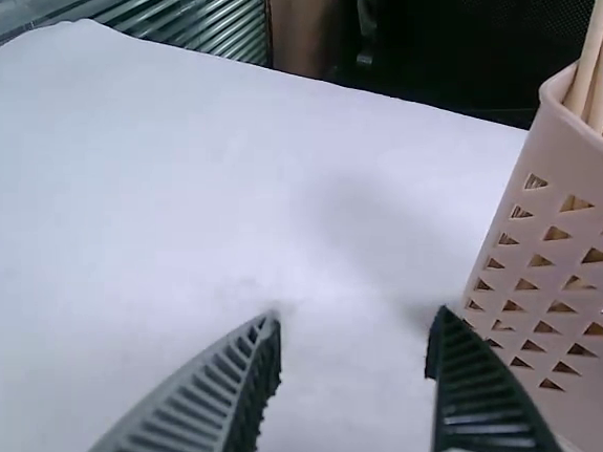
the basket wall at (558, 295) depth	19.3 centimetres
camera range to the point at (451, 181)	37.0 centimetres
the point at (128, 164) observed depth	38.9 centimetres
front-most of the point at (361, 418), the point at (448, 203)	The point at (361, 418)
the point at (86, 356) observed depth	26.5 centimetres
